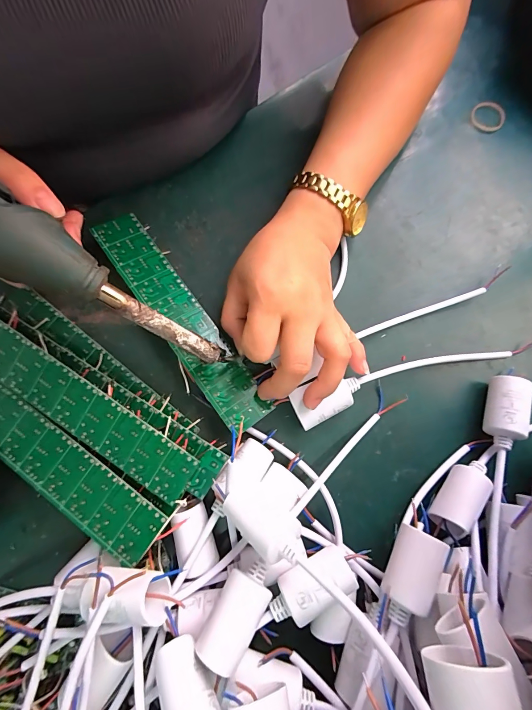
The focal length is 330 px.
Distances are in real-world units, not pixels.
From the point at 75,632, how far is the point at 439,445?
27.9 cm

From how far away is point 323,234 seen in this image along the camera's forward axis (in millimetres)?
253

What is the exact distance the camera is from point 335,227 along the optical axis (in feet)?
0.844

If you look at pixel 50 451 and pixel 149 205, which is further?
pixel 149 205

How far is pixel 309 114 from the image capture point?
1.049 ft

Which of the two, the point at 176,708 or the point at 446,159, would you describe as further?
the point at 446,159

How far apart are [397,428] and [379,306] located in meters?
0.103

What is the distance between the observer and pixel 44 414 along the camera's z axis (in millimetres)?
227

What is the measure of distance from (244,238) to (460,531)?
0.279m

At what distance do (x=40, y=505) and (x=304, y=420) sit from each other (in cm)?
20.9

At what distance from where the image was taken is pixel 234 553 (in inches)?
8.86

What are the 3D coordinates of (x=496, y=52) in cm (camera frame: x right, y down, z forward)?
(24.1, -31.7, 35.0)

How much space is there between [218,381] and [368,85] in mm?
257

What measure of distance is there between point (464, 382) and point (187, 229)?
27.2cm

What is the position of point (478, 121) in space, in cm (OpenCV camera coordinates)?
(20.6, -22.6, 32.5)

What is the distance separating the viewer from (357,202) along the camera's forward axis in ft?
0.854

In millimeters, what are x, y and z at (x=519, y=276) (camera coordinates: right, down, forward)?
(227, -70, 299)

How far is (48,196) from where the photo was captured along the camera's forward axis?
209 millimetres

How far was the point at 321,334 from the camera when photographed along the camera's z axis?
0.225 metres

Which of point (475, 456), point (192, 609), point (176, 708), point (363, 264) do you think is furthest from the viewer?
point (363, 264)

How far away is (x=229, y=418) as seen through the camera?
0.248m

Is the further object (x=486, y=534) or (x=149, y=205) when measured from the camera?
(x=149, y=205)

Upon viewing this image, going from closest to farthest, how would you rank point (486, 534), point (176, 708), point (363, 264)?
point (176, 708)
point (486, 534)
point (363, 264)
